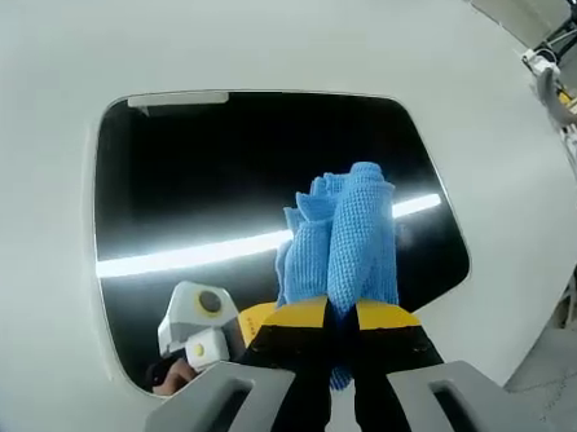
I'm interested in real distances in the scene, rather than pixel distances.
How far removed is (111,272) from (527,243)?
1.191ft

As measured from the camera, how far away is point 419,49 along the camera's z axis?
278mm

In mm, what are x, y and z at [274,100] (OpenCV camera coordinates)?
(-11, -76, 171)

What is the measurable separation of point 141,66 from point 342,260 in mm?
178

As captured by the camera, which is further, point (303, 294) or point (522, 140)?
point (522, 140)

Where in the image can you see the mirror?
[220, 161]

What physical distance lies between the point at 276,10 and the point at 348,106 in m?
0.132

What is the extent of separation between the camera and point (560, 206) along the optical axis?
0.290 meters

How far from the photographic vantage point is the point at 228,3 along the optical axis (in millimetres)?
196

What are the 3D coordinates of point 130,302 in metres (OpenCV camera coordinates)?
(-0.076, 0.042, 0.110)

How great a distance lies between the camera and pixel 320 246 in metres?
0.133

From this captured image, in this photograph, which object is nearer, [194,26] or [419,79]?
[194,26]

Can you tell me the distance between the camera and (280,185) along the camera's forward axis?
0.499 feet

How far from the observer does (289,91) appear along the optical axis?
0.177 metres

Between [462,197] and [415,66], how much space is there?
16.5 centimetres

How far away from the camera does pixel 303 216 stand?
5.57 inches

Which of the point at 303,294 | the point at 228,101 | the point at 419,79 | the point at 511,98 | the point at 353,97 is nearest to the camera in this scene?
the point at 303,294

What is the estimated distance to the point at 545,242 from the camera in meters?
0.234

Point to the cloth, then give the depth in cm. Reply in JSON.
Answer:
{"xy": [343, 245], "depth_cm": 12.3}
